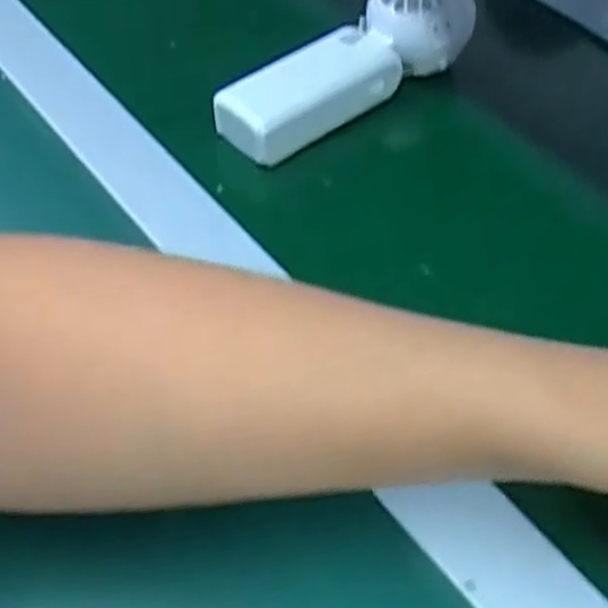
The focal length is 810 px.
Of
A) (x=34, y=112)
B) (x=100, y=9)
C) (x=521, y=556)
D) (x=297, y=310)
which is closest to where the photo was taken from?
(x=297, y=310)

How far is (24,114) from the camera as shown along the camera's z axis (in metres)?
0.432

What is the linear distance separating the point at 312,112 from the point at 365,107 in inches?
1.56

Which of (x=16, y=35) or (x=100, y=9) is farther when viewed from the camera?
(x=100, y=9)

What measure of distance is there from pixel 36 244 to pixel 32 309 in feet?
0.070

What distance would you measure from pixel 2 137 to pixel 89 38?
1.264ft

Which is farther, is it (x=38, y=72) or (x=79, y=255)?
(x=38, y=72)

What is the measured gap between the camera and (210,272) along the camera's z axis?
260 mm

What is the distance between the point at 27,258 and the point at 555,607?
0.212 m

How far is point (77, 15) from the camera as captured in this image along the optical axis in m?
0.745

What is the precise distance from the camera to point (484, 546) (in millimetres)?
289

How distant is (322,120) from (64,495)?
0.264 m

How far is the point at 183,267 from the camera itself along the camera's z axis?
0.259 m

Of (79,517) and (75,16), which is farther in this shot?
(75,16)

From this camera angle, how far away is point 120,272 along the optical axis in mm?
256

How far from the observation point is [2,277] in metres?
0.245

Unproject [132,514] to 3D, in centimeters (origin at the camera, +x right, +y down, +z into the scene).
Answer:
(-5.6, 6.9, 26.6)

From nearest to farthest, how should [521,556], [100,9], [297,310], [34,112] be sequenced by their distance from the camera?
[297,310]
[521,556]
[34,112]
[100,9]

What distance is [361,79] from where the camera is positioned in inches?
17.77

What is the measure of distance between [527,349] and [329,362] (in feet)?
0.200

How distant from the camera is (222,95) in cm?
43.9

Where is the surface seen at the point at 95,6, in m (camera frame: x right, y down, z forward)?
(-0.187, -0.266, 0.732)

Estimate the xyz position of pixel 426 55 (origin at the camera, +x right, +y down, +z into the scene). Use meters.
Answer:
(0.074, -0.150, 0.490)
